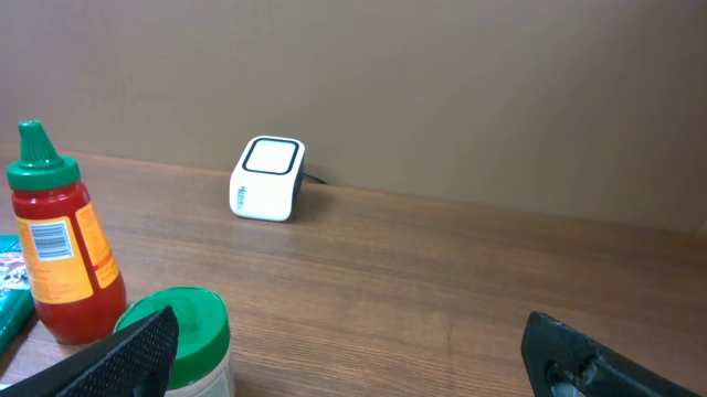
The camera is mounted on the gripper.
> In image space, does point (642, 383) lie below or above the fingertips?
Point (642, 383) appears below the fingertips in the image.
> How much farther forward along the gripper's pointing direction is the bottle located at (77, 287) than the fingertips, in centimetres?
About 14.6 centimetres along the axis.
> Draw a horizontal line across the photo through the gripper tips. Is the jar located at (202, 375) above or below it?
In the photo, the jar located at (202, 375) is below the gripper tips.
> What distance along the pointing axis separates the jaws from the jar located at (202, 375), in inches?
2.8 inches in the pointing direction.
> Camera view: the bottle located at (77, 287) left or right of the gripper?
Looks like left.
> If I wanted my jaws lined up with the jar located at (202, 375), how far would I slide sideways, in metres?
0.085 metres left or so.
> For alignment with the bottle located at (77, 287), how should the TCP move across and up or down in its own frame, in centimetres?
The gripper should go 21.0 centimetres left and 10.5 centimetres down.
